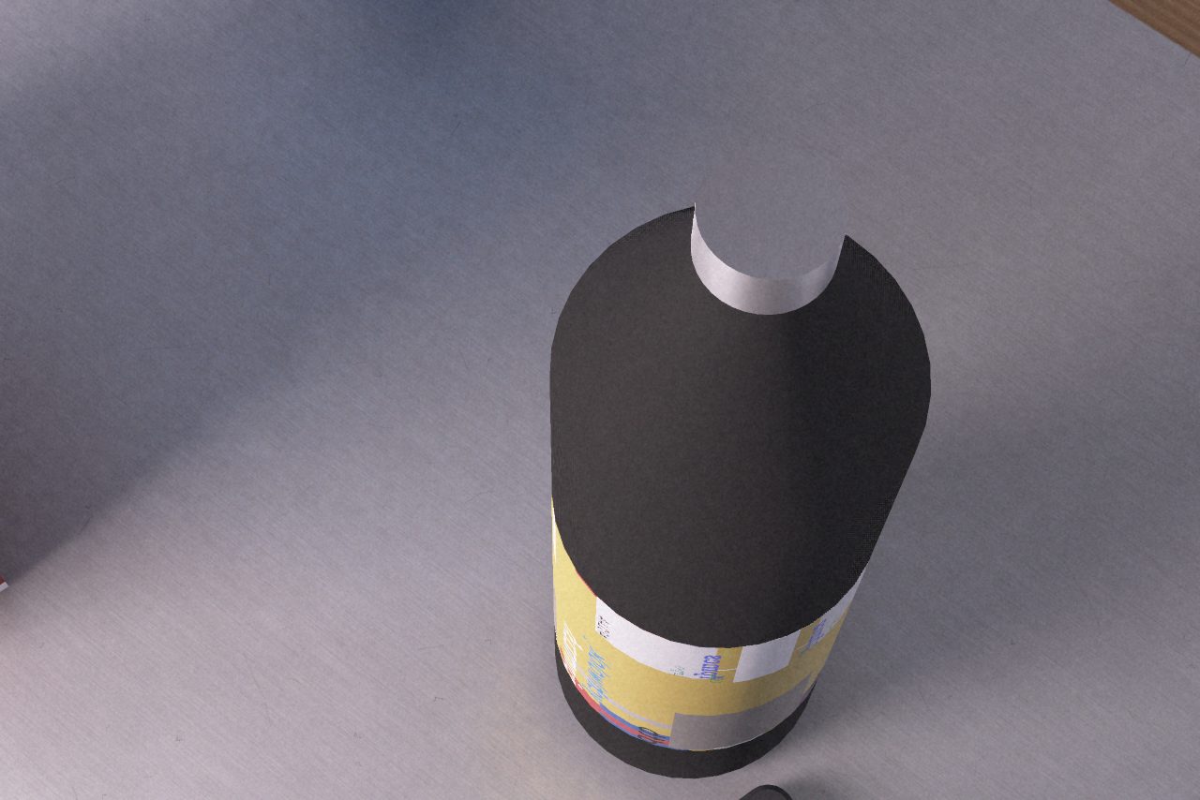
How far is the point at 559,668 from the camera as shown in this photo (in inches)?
26.40

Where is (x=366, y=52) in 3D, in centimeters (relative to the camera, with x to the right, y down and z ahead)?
(-8.8, -13.1, 77.7)

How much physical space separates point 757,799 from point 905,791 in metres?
0.05

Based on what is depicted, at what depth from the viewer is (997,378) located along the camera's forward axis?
729 mm

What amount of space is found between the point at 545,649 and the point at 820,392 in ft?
0.91

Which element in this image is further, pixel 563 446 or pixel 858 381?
pixel 563 446

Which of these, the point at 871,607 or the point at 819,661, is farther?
the point at 871,607

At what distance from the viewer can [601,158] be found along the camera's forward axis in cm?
76.1

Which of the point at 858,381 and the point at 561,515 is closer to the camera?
the point at 858,381

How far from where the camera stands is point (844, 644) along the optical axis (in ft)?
2.27

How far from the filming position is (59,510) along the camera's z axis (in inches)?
27.77

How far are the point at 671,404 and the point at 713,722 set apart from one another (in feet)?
0.62

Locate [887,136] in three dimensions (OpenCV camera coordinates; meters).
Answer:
(0.107, -0.098, 0.767)

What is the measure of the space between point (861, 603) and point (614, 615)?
18.2 centimetres

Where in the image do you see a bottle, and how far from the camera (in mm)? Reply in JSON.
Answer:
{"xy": [724, 462], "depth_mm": 442}

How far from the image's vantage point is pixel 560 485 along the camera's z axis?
1.658 feet

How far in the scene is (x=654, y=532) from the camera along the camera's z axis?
18.13 inches

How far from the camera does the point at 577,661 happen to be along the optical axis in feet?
2.01
